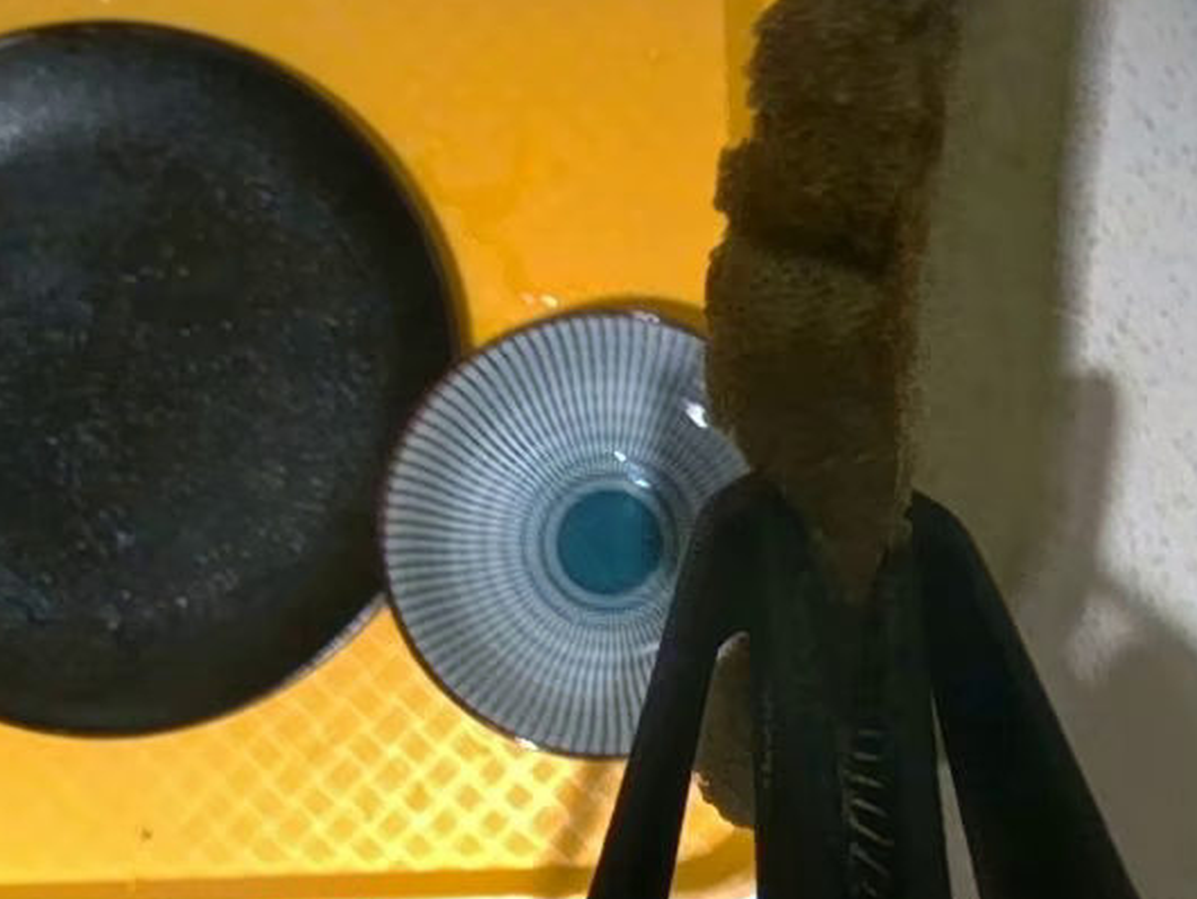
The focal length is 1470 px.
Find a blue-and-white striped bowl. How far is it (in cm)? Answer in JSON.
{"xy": [561, 468], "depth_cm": 42.8}
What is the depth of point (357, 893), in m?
0.43
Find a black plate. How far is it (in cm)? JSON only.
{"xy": [109, 299], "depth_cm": 42.9}
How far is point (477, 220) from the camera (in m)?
0.44
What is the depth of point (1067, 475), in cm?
44.5
